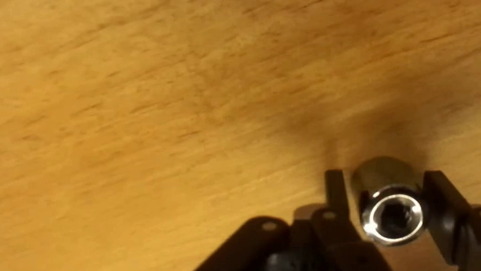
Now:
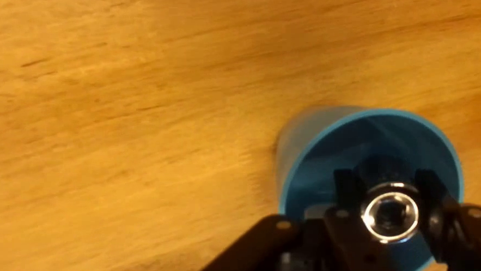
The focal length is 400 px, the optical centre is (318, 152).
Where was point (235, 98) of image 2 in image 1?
out of view
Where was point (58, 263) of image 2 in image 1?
hidden
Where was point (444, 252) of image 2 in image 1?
on the gripper
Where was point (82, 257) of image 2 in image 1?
hidden
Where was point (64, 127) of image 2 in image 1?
[332, 71]
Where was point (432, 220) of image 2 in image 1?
on the gripper
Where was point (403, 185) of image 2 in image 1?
moved
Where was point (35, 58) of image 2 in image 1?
out of view
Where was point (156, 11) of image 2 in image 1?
out of view
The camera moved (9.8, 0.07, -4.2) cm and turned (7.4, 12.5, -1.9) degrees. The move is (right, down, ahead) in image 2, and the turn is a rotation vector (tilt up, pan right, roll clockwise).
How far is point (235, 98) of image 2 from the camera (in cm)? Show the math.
Same point in image 1: out of view, so can't triangulate
Estimated depth ≈ 21.4 cm
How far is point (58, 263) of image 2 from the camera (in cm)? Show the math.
Same point in image 1: hidden, so can't triangulate
Estimated depth ≈ 21.5 cm
